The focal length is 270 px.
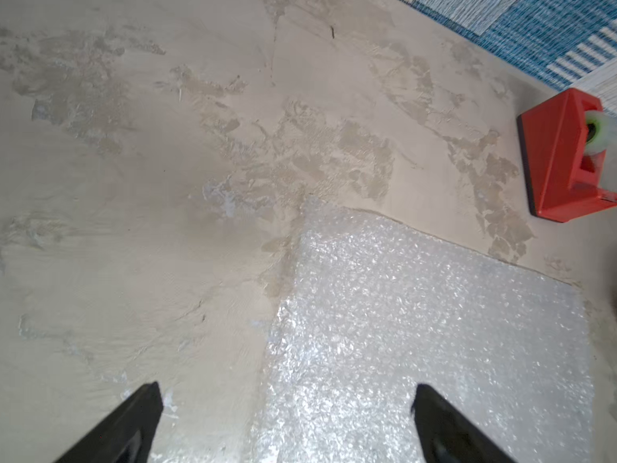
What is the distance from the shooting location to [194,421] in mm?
206

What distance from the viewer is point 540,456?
317 millimetres

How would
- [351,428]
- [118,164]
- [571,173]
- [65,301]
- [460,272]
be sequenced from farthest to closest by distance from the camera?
[571,173]
[460,272]
[351,428]
[118,164]
[65,301]

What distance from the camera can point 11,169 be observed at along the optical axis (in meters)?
0.186

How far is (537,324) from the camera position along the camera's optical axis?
1.138 ft

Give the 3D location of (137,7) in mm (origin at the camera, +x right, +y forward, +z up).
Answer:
(-159, 232, 195)

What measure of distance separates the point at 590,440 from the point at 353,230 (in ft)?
1.240

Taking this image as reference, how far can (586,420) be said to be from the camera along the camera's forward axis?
0.350m

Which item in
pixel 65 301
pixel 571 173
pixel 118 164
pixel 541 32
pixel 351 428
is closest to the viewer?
pixel 65 301

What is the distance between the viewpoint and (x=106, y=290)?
197 mm

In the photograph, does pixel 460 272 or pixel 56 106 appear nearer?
pixel 56 106

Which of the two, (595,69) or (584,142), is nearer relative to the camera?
(584,142)

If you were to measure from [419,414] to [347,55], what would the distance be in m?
0.328

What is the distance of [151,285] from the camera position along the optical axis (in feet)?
0.683

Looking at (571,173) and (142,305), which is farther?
(571,173)

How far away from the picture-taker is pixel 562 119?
36.8 cm

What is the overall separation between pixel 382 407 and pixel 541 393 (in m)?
0.213

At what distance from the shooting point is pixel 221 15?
26.0cm

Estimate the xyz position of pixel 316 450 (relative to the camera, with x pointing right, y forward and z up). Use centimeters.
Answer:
(0.6, 23.3, -17.4)

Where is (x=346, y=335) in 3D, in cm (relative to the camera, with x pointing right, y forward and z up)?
(3.5, 25.7, -9.1)

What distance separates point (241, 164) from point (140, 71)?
0.384ft

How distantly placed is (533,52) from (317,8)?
14.92 inches

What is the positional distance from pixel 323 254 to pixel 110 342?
185mm
